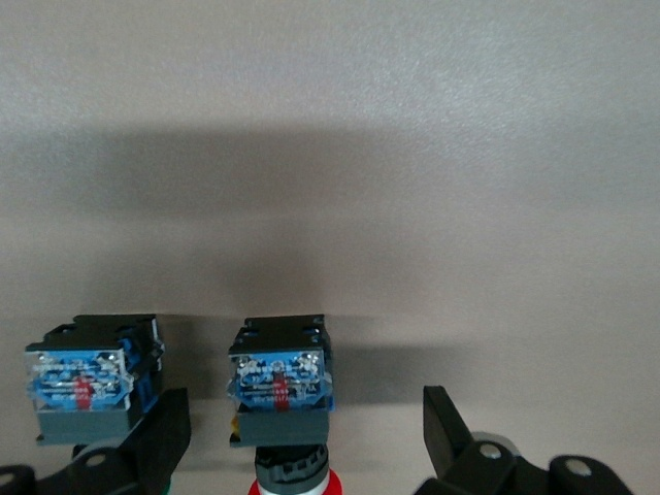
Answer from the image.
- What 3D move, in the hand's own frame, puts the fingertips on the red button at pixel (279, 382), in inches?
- left by 0.3 in; up by 0.6 in; back by 0.8 in
